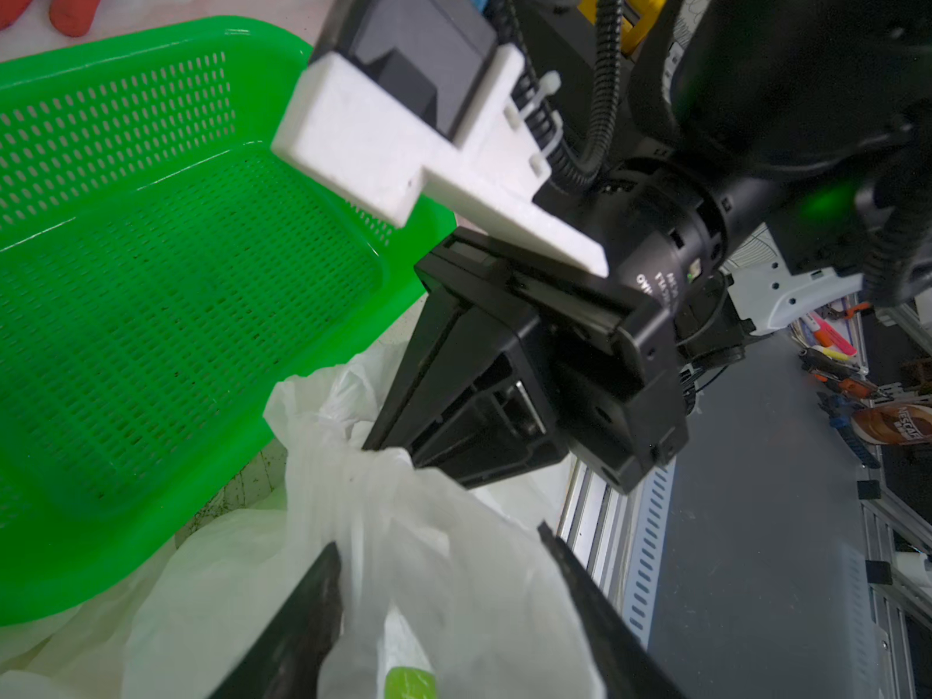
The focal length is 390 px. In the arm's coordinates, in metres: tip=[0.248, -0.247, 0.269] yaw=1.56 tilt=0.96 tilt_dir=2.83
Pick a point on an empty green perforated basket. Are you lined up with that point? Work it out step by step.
Empty green perforated basket: at (76, 303)
Spot straight below the gripper: (321, 542)
Offset right in the picture ≈ -0.198 m
Offset up in the picture ≈ 0.152 m
Picture right, in the arm's axes = (cos(yaw), sin(yaw)) = (cos(1.56), sin(1.56)) = (0.011, 1.000)
Picture up, in the arm's axes = (-sin(yaw), cos(yaw)) = (-1.000, 0.011)
Move = offset right × picture right + offset up × picture up = -0.198 × (0.011, 1.000) + 0.152 × (-1.000, 0.011) = (-0.154, -0.196) m
Goal = tip + move = (0.248, -0.247) + (-0.154, -0.196) = (0.094, -0.443) m
Length of the move = √((-0.154)² + (-0.196)²) = 0.249 m
Lined up (within 0.02 m)? 0.249 ≥ 0.02, so no
